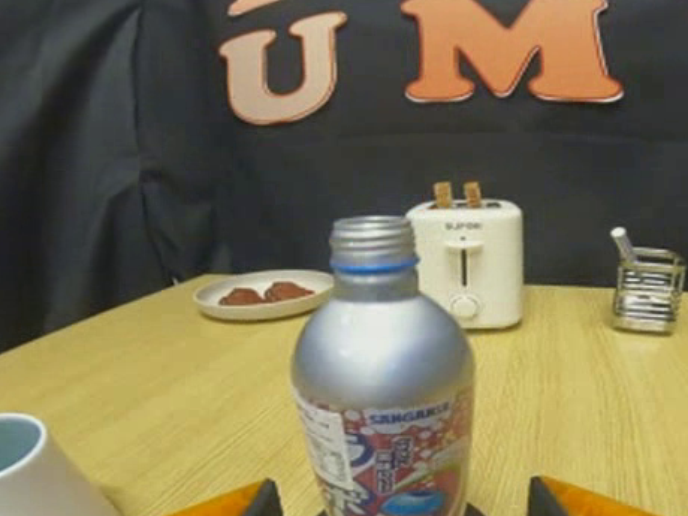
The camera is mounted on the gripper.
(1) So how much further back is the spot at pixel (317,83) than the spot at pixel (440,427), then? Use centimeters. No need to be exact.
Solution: 75
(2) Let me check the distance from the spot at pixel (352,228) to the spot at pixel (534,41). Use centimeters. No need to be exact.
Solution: 77
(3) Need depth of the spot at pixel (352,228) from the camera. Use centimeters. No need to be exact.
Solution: 16
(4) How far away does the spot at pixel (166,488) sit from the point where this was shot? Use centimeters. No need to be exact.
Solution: 27
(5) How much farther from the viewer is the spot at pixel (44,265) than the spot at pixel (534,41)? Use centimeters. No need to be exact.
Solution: 22
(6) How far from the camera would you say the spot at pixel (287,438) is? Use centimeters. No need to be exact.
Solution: 34
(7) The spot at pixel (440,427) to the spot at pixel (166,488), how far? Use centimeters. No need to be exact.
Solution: 22
